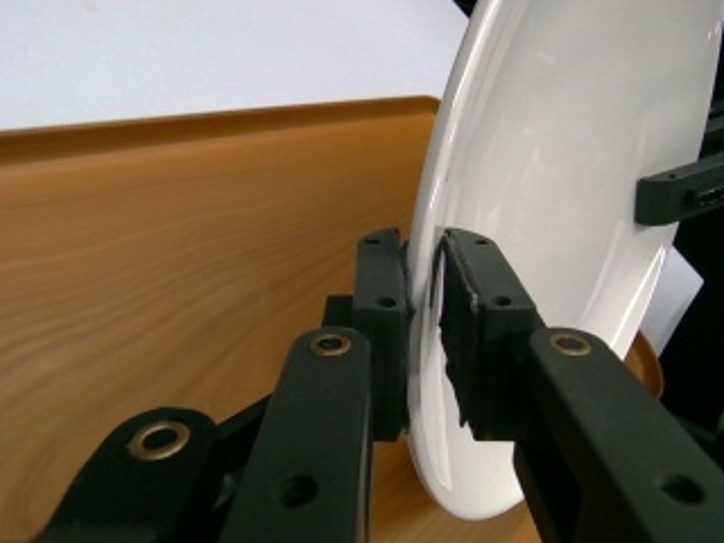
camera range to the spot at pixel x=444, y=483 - 12.2 cm.
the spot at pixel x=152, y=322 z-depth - 18.4 cm.
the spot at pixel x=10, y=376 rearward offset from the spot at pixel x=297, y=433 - 9.7 cm.
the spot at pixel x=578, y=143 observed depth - 17.3 cm.
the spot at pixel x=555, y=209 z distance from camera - 17.8 cm.
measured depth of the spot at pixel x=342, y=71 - 34.9 cm.
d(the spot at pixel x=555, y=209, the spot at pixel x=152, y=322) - 15.4 cm.
